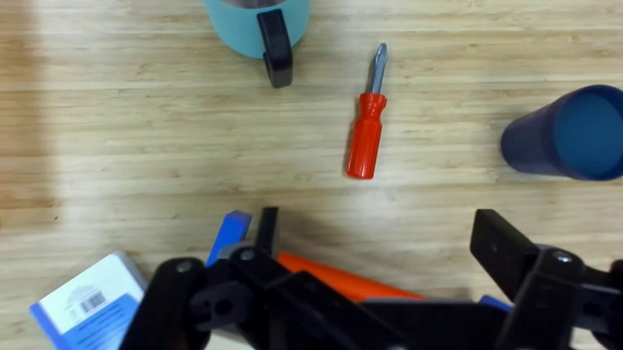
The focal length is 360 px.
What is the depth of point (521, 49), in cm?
35.2
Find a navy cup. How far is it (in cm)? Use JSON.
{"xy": [559, 133], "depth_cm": 27.7}
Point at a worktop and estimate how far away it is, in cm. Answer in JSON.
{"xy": [171, 161], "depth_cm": 32.3}
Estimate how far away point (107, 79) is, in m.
0.321
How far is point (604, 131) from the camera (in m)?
0.281
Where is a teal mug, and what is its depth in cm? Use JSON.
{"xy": [244, 29], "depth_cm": 26.4}
